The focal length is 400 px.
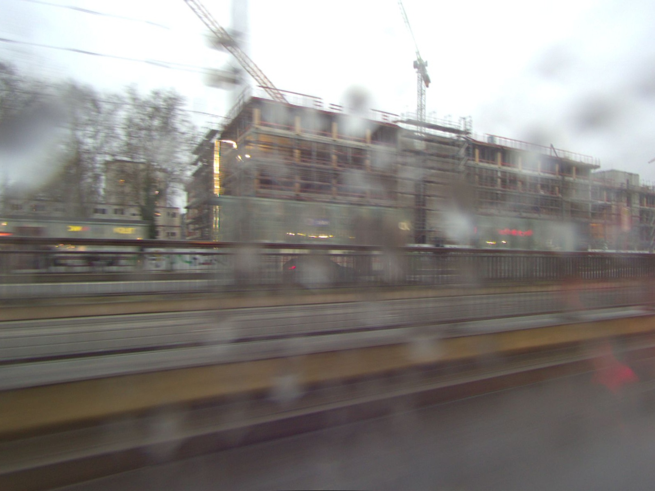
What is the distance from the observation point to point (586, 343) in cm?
609

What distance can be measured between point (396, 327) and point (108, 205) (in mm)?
58914

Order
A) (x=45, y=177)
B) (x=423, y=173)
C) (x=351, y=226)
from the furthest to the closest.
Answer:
(x=423, y=173) → (x=45, y=177) → (x=351, y=226)

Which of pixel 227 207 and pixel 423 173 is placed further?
pixel 423 173

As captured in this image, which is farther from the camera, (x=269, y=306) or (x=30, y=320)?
(x=269, y=306)

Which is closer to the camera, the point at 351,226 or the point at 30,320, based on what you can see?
the point at 30,320

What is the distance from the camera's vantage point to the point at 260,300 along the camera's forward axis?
973 centimetres

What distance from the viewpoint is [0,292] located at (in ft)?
26.9

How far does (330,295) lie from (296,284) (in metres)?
2.13

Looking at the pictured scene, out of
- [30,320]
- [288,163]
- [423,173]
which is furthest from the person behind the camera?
[423,173]

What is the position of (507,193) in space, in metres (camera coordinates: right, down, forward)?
(31.87, -8.89, 71.90)

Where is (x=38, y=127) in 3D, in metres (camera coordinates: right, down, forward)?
(-6.27, -2.47, 8.71)

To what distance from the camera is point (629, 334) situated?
266 inches

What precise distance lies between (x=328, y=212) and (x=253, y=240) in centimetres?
282

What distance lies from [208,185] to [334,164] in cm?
2406

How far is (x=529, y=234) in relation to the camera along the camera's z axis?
18.8 m

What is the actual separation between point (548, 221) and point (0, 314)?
2070 cm

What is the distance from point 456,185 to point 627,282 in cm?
6026

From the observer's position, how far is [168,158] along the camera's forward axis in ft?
79.9

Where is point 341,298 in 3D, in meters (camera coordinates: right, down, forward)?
(0.36, 1.36, 10.74)

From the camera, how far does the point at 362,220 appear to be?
14414 mm

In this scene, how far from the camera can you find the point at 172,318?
342 inches

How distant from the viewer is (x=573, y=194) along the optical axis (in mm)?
18549
